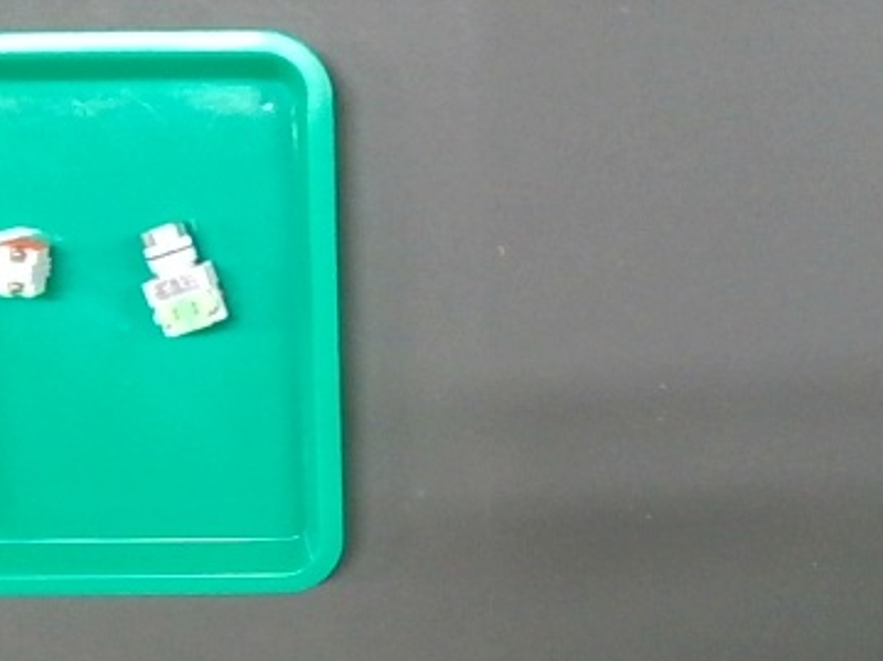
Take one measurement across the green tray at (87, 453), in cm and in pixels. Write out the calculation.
Physical size ≈ 33.3 cm
Opposite edges: (92, 34), (103, 594)
Size in the image = √((103 − 92)² + (594 − 34)²) = 560 px
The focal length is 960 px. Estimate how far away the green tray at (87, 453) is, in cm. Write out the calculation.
Depth = focal length × physical size / size in the image = 960 × 33.3 / 560 = 57.1 cm
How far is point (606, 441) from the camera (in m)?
0.603
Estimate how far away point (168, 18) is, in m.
0.539
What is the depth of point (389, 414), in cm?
59.7
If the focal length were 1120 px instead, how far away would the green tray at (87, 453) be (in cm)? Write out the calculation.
Depth = focal length × physical size / size in the image = 1120 × 33.3 / 560 = 66.6 cm
